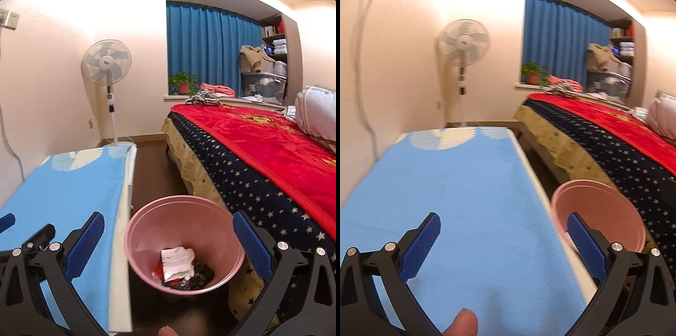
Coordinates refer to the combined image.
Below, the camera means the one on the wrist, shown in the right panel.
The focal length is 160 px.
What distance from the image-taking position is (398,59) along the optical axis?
42.1cm

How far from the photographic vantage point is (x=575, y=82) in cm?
165.0

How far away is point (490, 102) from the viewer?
1.56m

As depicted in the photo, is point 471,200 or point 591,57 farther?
point 591,57

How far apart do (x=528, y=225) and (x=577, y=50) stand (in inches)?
108.07

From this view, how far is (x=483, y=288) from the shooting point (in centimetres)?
15.8

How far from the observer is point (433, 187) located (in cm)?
32.3

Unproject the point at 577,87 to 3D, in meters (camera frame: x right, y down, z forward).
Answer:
(0.849, -0.975, 1.633)

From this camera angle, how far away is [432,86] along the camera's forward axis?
0.99m

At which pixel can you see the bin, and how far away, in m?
[595,197], 0.392 m

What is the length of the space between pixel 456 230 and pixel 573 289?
0.20 metres

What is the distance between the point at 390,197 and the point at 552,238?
33.1cm

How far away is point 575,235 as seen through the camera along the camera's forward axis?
94 millimetres

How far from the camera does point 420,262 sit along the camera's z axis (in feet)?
0.23

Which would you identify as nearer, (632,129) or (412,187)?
(412,187)

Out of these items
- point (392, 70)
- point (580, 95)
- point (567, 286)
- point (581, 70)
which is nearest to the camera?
point (567, 286)

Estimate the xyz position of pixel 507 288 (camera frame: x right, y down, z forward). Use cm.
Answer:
(0.1, 15.2, 16.1)

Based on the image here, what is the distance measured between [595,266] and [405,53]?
859 mm
